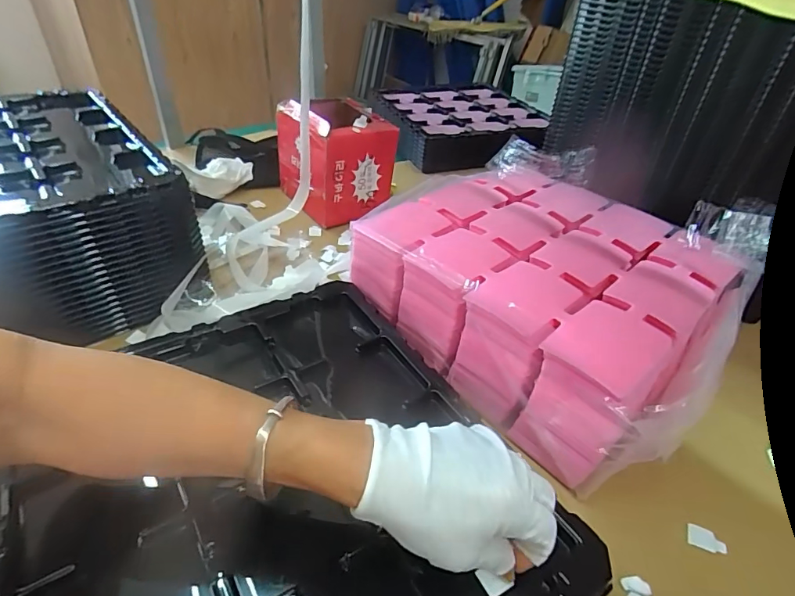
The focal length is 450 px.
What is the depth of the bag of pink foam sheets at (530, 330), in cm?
48.8
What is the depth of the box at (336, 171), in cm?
73.6
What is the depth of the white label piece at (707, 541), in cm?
35.4
